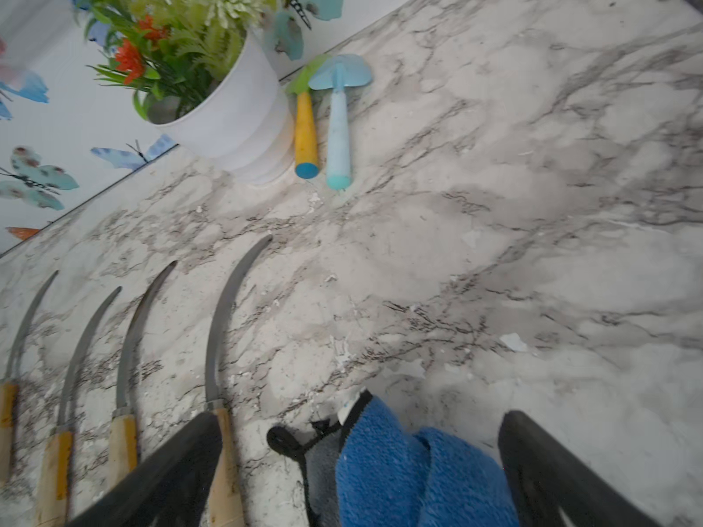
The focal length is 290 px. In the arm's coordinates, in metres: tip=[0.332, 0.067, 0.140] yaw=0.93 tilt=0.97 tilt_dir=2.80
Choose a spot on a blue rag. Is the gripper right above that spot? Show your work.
Blue rag: at (421, 480)
Going straight down, the gripper lands at: (433, 423)
Gap right in the image ≈ 0.000 m
Gap up in the image ≈ -0.023 m
Image right, in the arm's axes = (cos(yaw), sin(yaw)) = (cos(0.93), sin(0.93)) = (0.598, 0.802)
Image up, in the arm's axes = (-sin(yaw), cos(yaw)) = (-0.802, 0.598)
Move = gap right * image right + gap up * image up = 0.000 * (0.598, 0.802) + (-0.023) * (-0.802, 0.598) = (0.018, -0.014) m
Target = tip + move = (0.332, 0.067) + (0.018, -0.014) = (0.350, 0.053) m
Distance to move = sqrt(0.018^2 + (-0.014)^2) = 0.023 m
Lined up (within 0.02 m)? 0.023 >= 0.02, so no
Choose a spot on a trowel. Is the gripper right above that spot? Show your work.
Trowel: at (298, 88)
Going straight down, the gripper lands at: (433, 423)
Gap right in the image ≈ -0.119 m
Gap up in the image ≈ 0.337 m
Image right, in the arm's axes = (cos(yaw), sin(yaw)) = (cos(0.93), sin(0.93)) = (0.598, 0.802)
Image up, in the arm's axes = (-sin(yaw), cos(yaw)) = (-0.802, 0.598)
Move = gap right * image right + gap up * image up = -0.119 * (0.598, 0.802) + 0.337 * (-0.802, 0.598) = (-0.341, 0.106) m
Target = tip + move = (0.332, 0.067) + (-0.341, 0.106) = (-0.009, 0.173) m
Distance to move = sqrt((-0.341)^2 + 0.106^2) = 0.357 m
Lined up (within 0.02 m)? 0.357 >= 0.02, so no
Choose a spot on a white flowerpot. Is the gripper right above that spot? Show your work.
White flowerpot: at (236, 130)
Going straight down, the gripper lands at: (433, 423)
Gap right in the image ≈ -0.140 m
Gap up in the image ≈ 0.224 m
Image right, in the arm's axes = (cos(yaw), sin(yaw)) = (cos(0.93), sin(0.93)) = (0.598, 0.802)
Image up, in the arm's axes = (-sin(yaw), cos(yaw)) = (-0.802, 0.598)
Move = gap right * image right + gap up * image up = -0.140 * (0.598, 0.802) + 0.224 * (-0.802, 0.598) = (-0.263, 0.022) m
Target = tip + move = (0.332, 0.067) + (-0.263, 0.022) = (0.069, 0.089) m
Distance to move = sqrt((-0.263)^2 + 0.022^2) = 0.264 m
Lined up (within 0.02 m)? 0.264 >= 0.02, so no
